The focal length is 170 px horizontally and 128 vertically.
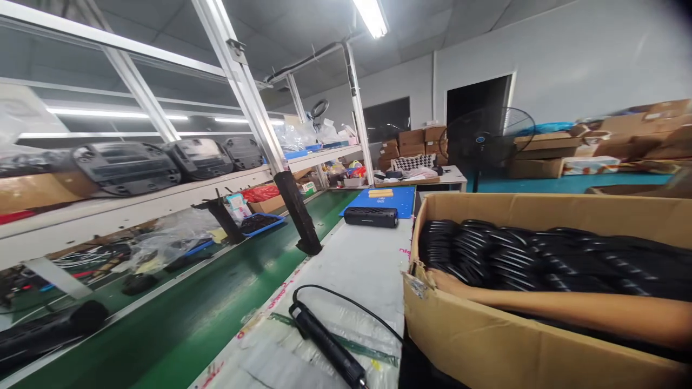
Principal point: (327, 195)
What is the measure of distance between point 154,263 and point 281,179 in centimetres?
91.2

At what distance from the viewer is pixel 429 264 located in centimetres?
49.1

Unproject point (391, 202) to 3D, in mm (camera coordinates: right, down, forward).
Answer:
(375, 51, 1000)

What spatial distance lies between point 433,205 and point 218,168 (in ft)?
2.471

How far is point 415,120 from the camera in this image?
304.4 cm

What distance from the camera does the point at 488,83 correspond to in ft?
8.111

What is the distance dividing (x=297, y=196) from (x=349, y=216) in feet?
1.093

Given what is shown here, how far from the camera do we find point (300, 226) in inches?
22.94

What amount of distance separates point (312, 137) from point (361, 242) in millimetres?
781

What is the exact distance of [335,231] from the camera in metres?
0.781

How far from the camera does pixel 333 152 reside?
0.852 m

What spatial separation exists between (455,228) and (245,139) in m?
0.801

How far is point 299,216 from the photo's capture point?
0.557 m

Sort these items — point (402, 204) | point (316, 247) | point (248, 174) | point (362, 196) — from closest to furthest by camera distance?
point (248, 174)
point (316, 247)
point (402, 204)
point (362, 196)

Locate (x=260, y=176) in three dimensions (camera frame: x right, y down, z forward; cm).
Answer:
(-18.8, -7.1, 47.3)

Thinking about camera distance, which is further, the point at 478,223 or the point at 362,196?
the point at 362,196

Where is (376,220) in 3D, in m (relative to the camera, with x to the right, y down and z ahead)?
(0.206, 0.139, 0.726)

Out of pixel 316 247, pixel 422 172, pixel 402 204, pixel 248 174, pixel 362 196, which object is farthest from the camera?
pixel 422 172

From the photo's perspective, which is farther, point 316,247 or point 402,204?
point 402,204

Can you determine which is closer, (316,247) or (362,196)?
(316,247)

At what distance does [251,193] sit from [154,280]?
781 mm

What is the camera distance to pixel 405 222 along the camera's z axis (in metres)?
0.757

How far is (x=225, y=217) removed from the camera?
0.808m
